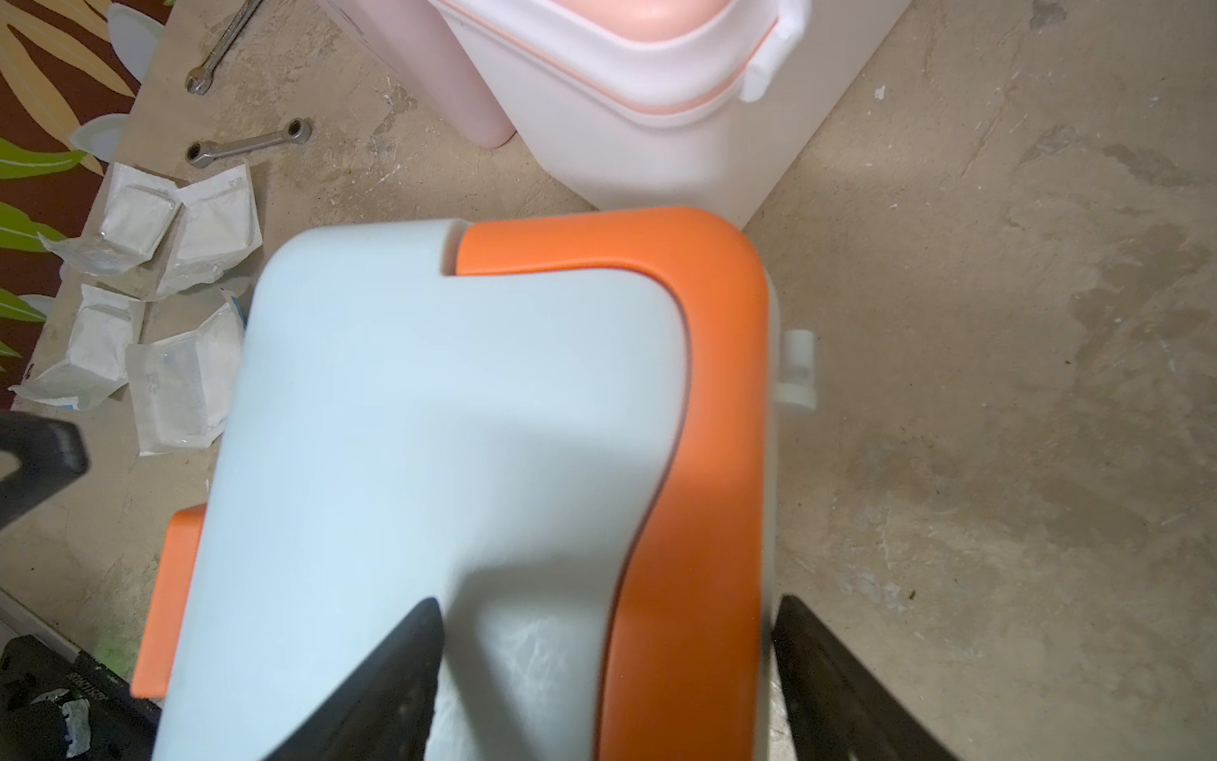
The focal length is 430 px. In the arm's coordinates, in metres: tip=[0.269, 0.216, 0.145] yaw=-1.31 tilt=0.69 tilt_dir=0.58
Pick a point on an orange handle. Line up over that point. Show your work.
Orange handle: pixel (699, 428)
Spot straight below the gripper: (606, 623)
Gap right in the picture ≈ 0.022 m
Gap up in the picture ≈ 0.039 m
Picture right, in the arm's axes = (cos(yaw), sin(yaw)) = (cos(-1.31), sin(-1.31)) = (0.258, -0.966)
Picture up, in the arm's axes = (-sin(yaw), cos(yaw)) = (0.966, 0.258)
Move = gap right × picture right + gap up × picture up = 0.022 × (0.258, -0.966) + 0.039 × (0.966, 0.258) = (0.043, -0.011) m
Goal = tip + move = (0.269, 0.216) + (0.043, -0.011) = (0.312, 0.205) m
Length of the move = √(0.043² + (-0.011)²) = 0.044 m
Lined up before the move (within 0.02 m)? 0.044 ≥ 0.02, so no
